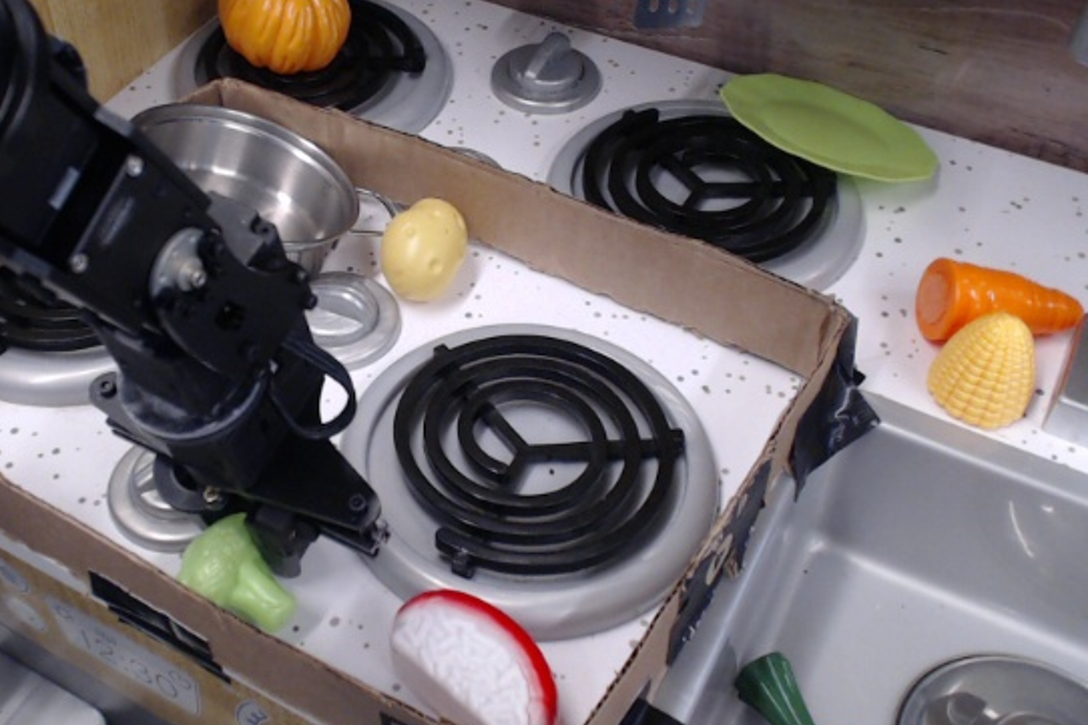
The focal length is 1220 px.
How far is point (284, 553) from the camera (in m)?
0.38
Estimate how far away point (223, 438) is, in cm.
32.2
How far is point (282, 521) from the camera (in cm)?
36.9
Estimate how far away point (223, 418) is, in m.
0.32
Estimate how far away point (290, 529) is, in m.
0.37
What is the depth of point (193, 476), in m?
0.36
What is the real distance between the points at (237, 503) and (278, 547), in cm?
5.0
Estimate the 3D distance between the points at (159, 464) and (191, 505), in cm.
1.7
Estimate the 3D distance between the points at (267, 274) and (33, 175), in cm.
8.6
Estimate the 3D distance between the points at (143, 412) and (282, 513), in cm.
6.5
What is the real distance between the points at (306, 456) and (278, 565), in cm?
5.5
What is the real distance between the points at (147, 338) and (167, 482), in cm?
9.8
